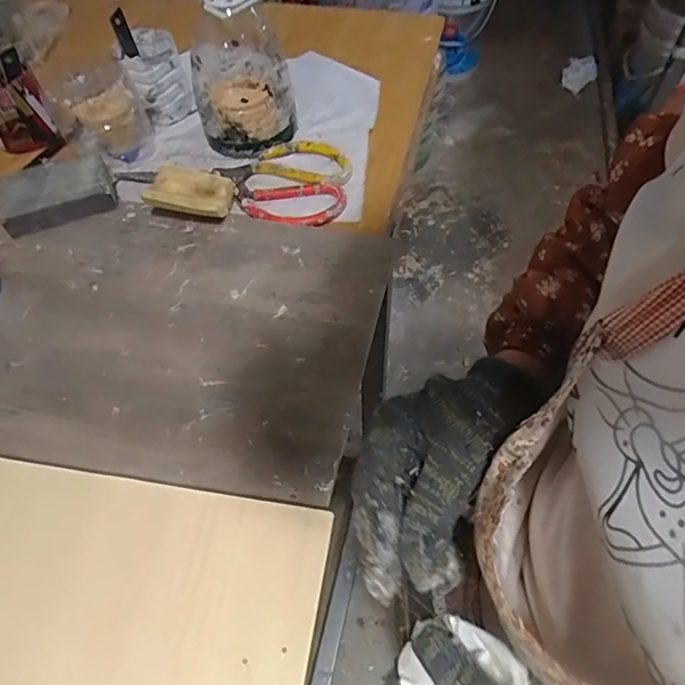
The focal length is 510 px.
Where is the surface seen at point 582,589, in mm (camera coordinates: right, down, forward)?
(124, 128, 266)

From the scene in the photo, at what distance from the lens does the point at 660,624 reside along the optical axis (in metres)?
0.175

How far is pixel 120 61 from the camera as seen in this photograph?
20.28 inches

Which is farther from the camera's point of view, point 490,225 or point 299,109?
point 490,225

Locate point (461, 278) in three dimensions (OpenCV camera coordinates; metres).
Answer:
(0.355, -0.192, 1.537)

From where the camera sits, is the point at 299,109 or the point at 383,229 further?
the point at 299,109

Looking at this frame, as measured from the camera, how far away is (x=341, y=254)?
1.479ft

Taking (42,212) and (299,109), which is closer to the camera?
(42,212)

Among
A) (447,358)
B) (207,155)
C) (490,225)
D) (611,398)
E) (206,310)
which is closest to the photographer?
(611,398)

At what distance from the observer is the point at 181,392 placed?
1.251ft

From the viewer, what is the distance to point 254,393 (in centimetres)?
37.8

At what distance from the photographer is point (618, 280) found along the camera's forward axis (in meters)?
0.234

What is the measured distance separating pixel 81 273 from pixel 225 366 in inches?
6.66

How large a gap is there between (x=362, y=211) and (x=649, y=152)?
250 mm

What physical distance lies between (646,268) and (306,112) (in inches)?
17.63

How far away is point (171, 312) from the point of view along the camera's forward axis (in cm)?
42.2

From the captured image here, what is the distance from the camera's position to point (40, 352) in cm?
40.5

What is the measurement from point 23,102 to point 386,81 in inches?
15.22

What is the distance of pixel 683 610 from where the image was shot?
0.168m

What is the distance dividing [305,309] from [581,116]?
1914 mm

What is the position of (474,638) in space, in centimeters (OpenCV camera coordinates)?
(6.7, 15.0, 26.1)

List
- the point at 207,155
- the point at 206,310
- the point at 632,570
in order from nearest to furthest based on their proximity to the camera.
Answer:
the point at 632,570 < the point at 206,310 < the point at 207,155

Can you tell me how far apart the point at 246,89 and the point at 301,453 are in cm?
35.2
